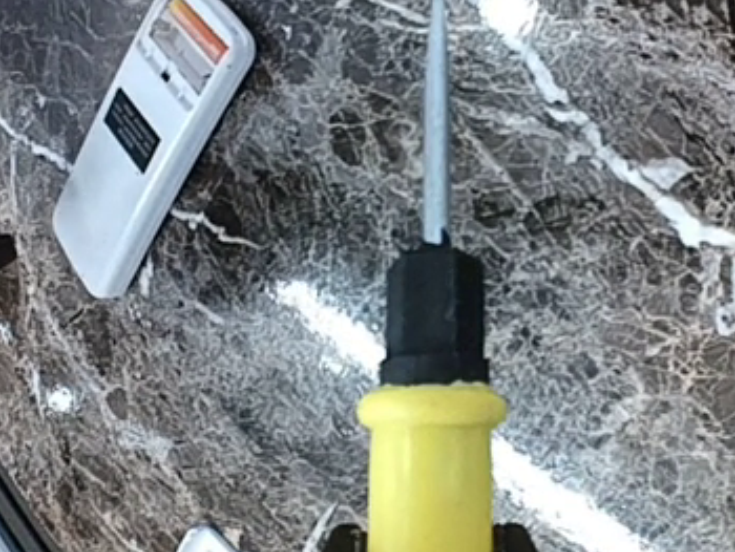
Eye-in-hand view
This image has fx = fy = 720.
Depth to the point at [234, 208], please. 266 millimeters
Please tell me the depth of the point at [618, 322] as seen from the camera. 189 millimeters
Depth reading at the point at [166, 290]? 292 millimeters
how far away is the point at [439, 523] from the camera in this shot 81 millimeters
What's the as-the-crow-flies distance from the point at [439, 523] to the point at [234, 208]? 201 millimeters
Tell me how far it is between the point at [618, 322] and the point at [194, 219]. 168 millimeters
